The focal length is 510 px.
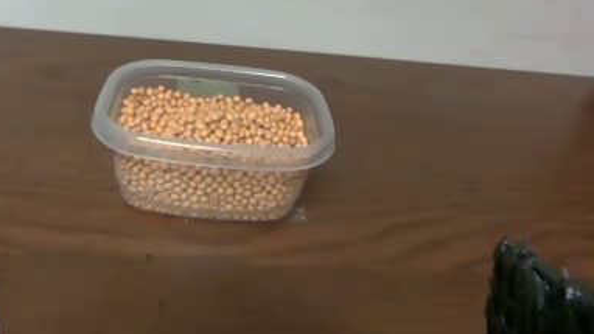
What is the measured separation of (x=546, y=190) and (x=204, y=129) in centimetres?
30.4

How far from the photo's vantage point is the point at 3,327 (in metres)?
0.26

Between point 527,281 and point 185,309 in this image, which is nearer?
point 527,281

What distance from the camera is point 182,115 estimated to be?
1.171 feet

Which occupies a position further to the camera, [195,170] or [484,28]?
[484,28]

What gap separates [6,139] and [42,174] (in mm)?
60

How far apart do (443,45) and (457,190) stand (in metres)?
0.28

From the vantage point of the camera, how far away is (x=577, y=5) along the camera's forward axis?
2.169ft

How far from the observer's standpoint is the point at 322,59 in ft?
2.03

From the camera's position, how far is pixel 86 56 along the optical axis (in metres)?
0.52

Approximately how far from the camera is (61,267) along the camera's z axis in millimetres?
294

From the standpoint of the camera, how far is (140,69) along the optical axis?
36.4 centimetres

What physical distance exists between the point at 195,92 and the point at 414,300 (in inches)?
8.31

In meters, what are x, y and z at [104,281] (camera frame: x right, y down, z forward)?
(-0.114, 0.068, 0.292)

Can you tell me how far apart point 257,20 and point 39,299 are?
41.8 centimetres

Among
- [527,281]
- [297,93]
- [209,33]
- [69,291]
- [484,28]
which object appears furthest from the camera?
[484,28]

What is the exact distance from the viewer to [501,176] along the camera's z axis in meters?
0.47

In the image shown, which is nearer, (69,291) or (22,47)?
(69,291)

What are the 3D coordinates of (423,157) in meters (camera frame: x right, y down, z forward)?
(0.112, -0.010, 0.473)

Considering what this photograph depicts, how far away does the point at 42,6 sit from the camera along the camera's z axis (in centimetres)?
53.0

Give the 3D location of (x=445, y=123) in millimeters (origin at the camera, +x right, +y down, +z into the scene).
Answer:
(149, -46, 535)

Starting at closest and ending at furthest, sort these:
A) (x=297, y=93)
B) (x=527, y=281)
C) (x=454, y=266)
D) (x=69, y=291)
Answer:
(x=527, y=281) < (x=69, y=291) < (x=454, y=266) < (x=297, y=93)

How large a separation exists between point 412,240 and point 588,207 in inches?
6.91
